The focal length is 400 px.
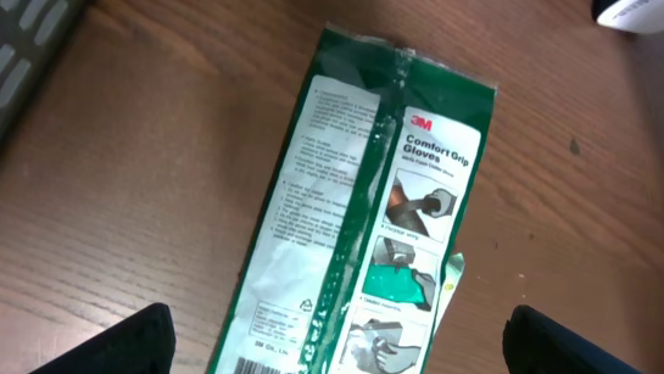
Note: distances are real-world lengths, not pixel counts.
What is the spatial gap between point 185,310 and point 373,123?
177 millimetres

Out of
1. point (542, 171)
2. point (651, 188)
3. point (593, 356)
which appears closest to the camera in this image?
point (593, 356)

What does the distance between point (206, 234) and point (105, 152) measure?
8.1cm

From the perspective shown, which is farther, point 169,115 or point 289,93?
point 289,93

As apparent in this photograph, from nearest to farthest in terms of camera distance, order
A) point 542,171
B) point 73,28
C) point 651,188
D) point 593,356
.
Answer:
1. point 593,356
2. point 73,28
3. point 542,171
4. point 651,188

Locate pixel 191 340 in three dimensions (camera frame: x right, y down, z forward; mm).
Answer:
(-92, 101, 261)

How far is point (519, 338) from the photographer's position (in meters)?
0.09

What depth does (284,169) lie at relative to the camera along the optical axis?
0.885 ft

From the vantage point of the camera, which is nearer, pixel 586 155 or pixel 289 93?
pixel 289 93

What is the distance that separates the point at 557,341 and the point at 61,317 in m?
0.27

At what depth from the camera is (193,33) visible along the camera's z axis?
26.6 centimetres

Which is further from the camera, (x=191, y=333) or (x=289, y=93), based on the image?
(x=289, y=93)

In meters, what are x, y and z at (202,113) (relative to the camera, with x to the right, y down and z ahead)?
(-0.087, -0.049, 0.267)

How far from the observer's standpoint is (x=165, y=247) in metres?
0.26

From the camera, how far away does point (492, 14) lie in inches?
13.36

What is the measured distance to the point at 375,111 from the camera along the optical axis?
27.6cm

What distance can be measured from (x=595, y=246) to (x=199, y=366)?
358 millimetres

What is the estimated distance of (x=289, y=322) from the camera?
25.4cm

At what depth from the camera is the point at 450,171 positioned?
0.909 feet

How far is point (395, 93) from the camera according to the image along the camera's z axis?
28.1cm

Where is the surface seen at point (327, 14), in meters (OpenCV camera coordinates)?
(-0.004, -0.129, 0.294)

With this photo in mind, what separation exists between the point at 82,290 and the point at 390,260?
0.19m

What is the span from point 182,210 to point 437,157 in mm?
176
